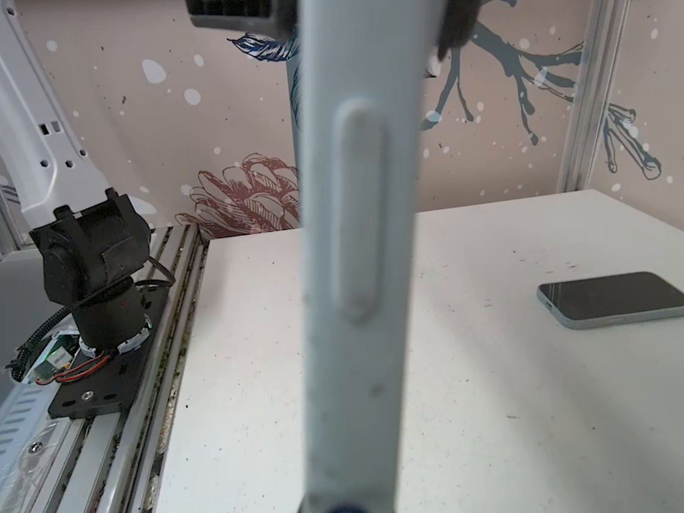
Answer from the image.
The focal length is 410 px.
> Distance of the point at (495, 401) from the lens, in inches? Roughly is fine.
around 14 inches
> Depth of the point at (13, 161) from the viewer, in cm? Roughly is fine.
around 35 centimetres
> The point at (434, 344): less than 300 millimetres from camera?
no
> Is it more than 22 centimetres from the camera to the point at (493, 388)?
yes
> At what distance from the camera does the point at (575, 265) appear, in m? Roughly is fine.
around 0.55 metres
